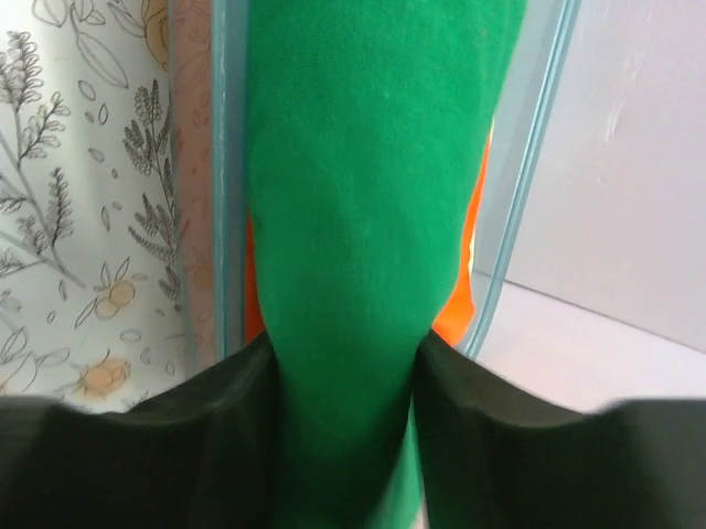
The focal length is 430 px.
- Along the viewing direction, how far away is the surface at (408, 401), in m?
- About 0.116 metres
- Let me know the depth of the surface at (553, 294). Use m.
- About 0.388 metres
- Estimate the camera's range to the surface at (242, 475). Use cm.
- About 8.4 centimetres
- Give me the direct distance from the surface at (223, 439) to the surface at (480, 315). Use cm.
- About 28.6 centimetres
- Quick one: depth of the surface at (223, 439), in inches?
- About 2.8 inches
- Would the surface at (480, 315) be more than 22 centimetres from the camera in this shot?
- Yes
